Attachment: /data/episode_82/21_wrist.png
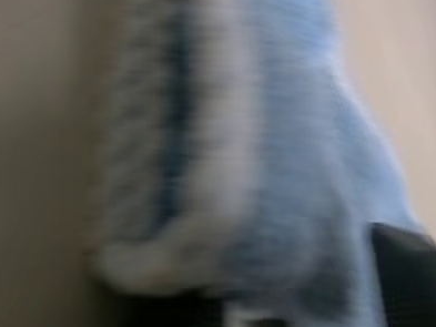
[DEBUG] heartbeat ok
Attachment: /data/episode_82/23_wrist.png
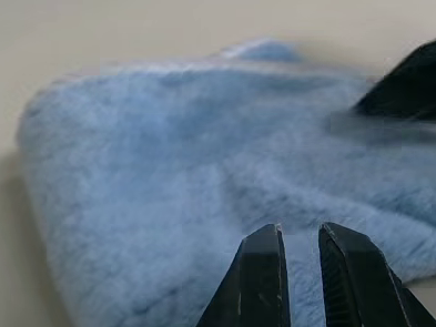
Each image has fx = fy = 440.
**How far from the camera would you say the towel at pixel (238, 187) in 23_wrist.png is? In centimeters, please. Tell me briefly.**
Approximately 16.0 centimeters.

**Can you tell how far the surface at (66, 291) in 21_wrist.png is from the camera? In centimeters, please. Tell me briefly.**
Estimated at 7.0 centimeters.

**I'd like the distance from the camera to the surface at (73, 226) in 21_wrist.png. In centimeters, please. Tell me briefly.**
Depth: 7.1 centimeters.

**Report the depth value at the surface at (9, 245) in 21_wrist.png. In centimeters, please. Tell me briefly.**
Roughly 6.9 centimeters.

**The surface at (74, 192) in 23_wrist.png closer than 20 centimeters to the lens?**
Yes.

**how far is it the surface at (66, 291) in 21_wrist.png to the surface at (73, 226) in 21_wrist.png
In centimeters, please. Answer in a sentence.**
It comes to 1.1 centimeters.

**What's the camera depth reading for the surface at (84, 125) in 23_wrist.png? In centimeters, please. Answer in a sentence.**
It's about 15.5 centimeters away.

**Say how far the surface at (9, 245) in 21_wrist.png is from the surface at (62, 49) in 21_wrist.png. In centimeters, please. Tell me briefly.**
About 3.3 centimeters, straight-line.

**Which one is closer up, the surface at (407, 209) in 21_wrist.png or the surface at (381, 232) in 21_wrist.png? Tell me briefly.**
The surface at (381, 232) in 21_wrist.png, I think.

